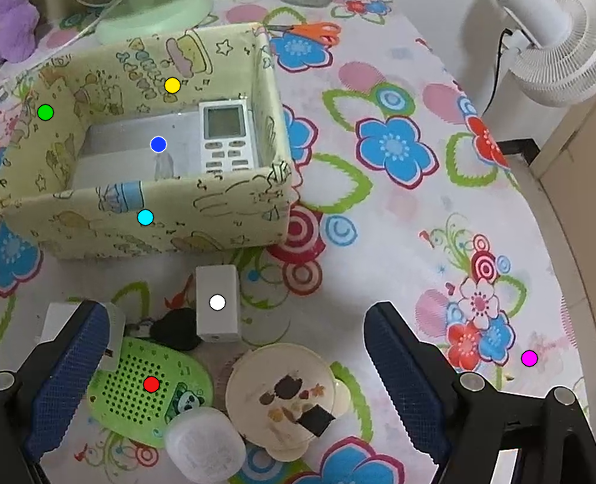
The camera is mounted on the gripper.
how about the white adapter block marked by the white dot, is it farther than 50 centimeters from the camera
No.
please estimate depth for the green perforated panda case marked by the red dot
22.5 centimeters.
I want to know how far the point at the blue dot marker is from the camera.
30.6 centimeters.
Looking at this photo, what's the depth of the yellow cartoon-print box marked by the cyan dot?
20.7 centimeters.
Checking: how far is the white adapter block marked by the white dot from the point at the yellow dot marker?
19.7 centimeters.
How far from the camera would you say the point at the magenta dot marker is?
25.0 centimeters.
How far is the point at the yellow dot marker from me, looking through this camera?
28.6 centimeters.
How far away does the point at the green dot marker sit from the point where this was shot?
23.0 centimeters.
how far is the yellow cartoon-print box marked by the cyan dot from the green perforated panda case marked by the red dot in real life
11.8 centimeters.
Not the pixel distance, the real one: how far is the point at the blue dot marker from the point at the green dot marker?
11.0 centimeters.
